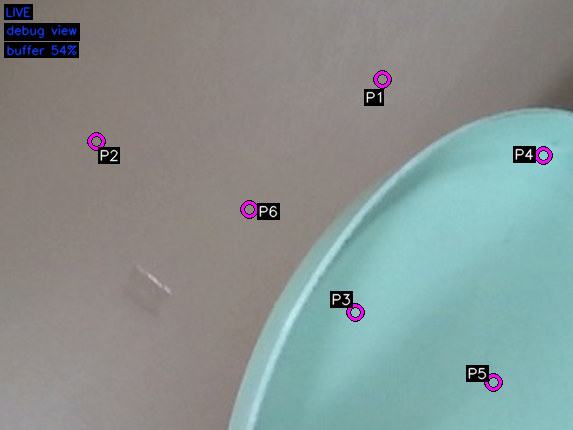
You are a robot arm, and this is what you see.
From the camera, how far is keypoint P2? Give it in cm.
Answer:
43.2 cm.
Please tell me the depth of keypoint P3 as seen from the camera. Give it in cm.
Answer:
16.9 cm.
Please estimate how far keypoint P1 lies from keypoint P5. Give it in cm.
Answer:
20.2 cm.
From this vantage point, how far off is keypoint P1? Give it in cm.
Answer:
37.1 cm.
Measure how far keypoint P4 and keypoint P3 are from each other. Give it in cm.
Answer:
7.1 cm.
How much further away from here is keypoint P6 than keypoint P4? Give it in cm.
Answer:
22.1 cm.
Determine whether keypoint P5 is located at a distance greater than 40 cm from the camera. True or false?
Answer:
False.
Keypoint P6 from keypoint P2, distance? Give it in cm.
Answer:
10.0 cm.
